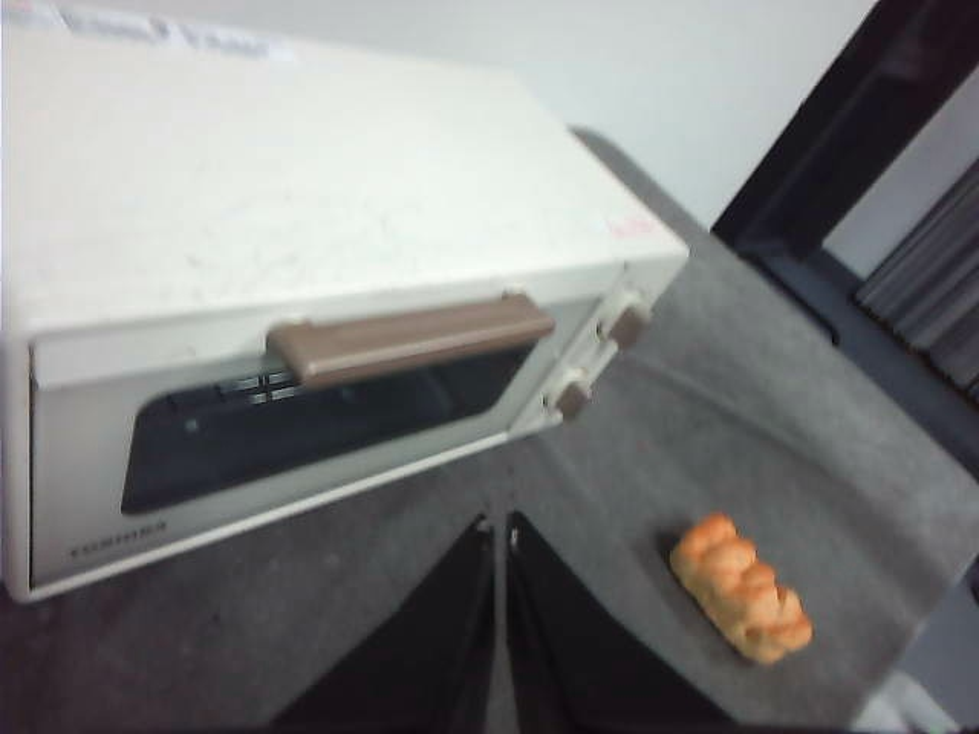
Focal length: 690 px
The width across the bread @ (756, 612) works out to 6 centimetres.
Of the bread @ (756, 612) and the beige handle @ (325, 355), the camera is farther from the bread.
